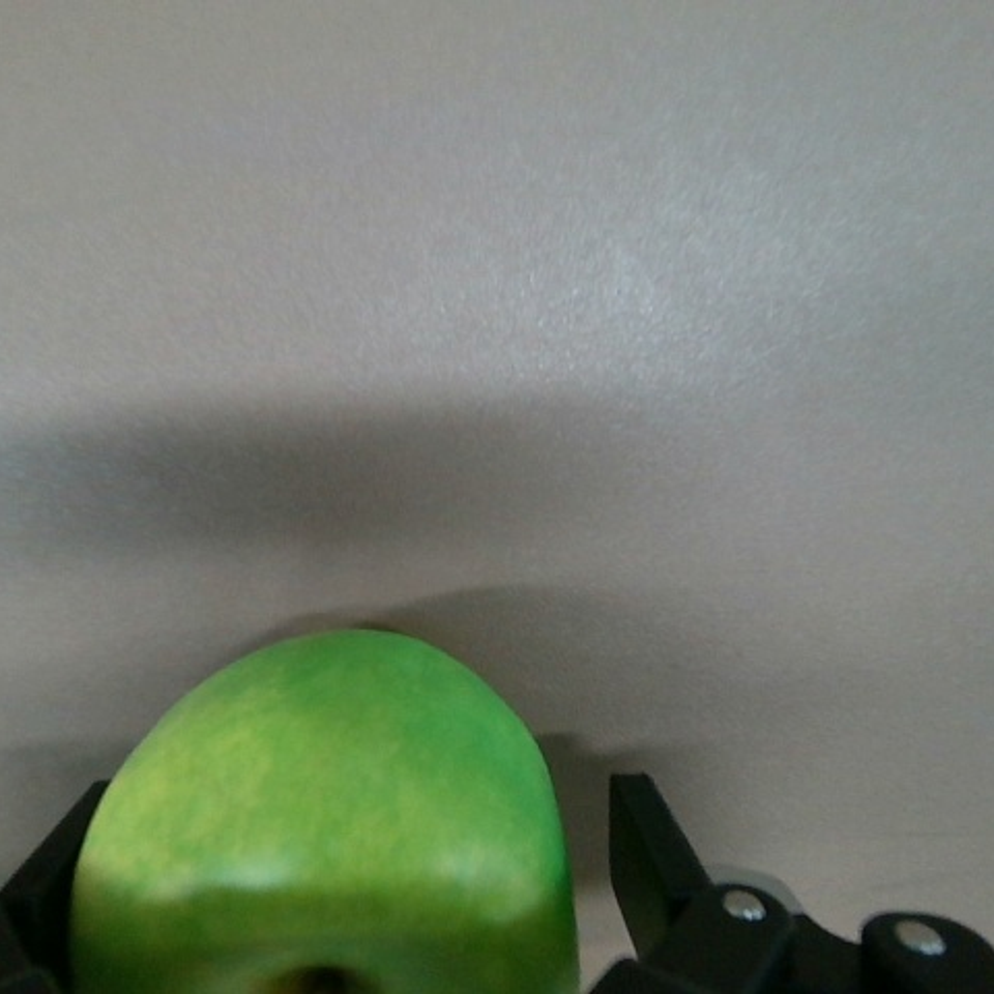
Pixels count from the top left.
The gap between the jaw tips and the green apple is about 5.9 centimetres.
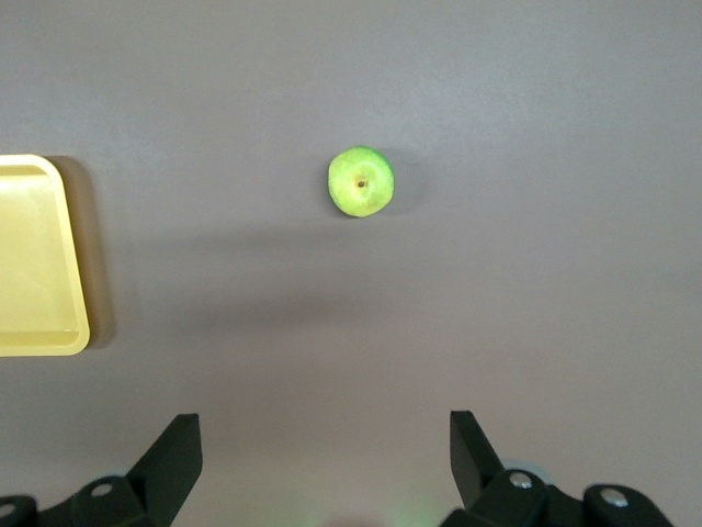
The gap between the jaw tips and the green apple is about 33.6 centimetres.
